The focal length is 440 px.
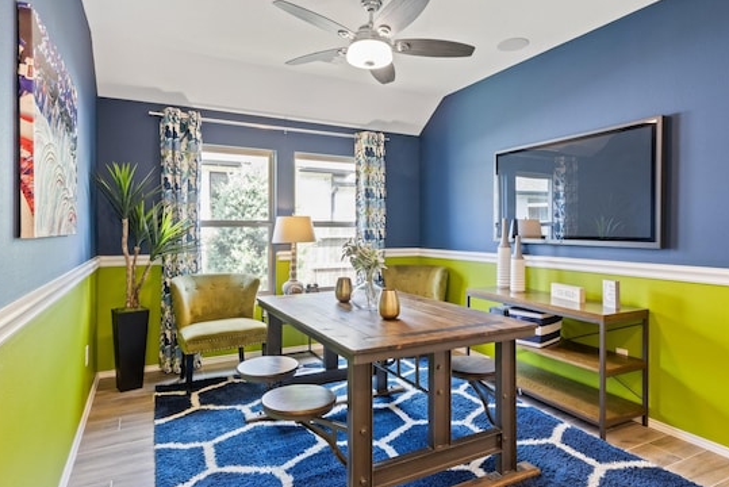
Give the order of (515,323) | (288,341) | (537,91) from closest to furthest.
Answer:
1. (515,323)
2. (537,91)
3. (288,341)

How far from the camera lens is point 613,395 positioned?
3.04m

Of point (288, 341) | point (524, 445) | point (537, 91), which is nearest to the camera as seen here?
point (524, 445)

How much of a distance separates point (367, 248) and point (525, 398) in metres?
1.79

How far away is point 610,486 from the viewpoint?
214 cm

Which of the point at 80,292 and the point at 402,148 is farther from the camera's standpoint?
the point at 402,148

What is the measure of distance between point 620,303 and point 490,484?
1.54 meters

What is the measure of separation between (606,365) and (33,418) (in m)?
2.89

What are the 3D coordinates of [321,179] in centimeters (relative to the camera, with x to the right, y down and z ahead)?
(-47, -70, 479)

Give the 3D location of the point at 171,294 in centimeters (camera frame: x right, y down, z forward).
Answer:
(-164, 43, 376)

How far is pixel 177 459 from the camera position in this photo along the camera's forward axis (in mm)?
2429

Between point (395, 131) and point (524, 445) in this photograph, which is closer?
point (524, 445)

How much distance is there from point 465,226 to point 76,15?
11.6 feet

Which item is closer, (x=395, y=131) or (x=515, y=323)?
(x=515, y=323)

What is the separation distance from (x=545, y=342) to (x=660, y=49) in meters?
2.07

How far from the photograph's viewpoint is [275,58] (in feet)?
12.5

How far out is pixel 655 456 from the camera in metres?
2.46

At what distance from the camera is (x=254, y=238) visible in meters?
4.47

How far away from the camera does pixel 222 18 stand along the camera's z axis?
120 inches

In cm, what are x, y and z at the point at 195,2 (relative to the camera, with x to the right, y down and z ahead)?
(-108, -155, 284)

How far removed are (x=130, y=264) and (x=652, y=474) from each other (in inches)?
147

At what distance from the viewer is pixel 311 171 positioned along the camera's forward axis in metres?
4.74

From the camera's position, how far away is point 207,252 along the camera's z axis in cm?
428
